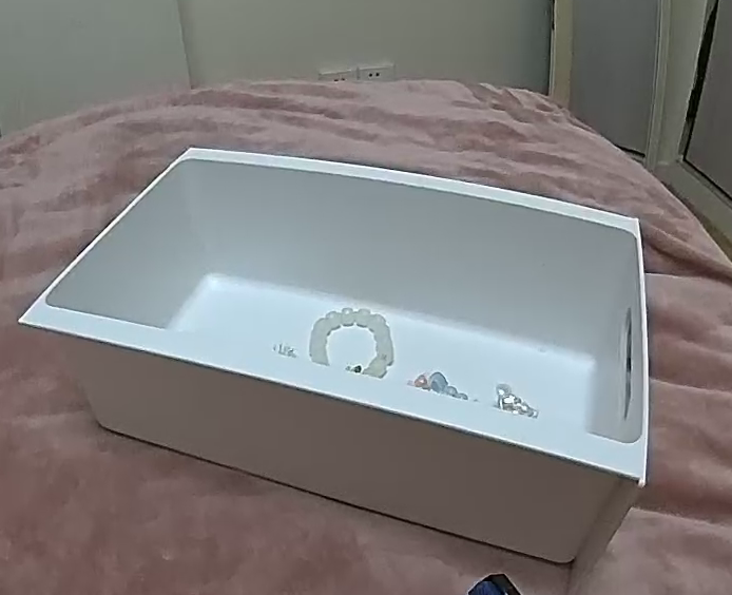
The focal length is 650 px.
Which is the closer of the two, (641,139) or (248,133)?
(248,133)

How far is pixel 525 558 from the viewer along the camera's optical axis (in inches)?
11.54

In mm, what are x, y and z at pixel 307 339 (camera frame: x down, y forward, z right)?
(26, 411, -37)

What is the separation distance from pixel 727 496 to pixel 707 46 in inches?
65.93

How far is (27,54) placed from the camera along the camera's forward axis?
3.324 ft

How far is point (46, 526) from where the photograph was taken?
0.952ft

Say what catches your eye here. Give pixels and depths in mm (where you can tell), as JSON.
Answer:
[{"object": "box", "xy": [318, 443], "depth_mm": 285}, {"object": "pale bracelet", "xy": [351, 341]}]

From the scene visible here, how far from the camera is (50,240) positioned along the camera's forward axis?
47.6cm

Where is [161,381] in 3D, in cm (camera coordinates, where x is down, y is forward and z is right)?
(3.8, 29.0, -9.5)

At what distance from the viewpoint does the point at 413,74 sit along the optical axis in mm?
1429

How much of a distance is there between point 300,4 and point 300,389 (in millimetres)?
1182

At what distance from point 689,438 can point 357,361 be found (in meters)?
0.207

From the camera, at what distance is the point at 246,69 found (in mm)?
1283

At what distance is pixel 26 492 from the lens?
0.999ft

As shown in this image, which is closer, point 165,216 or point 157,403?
point 157,403

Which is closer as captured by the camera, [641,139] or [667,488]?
[667,488]

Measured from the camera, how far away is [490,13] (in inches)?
54.11

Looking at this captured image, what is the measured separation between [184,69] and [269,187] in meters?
0.870
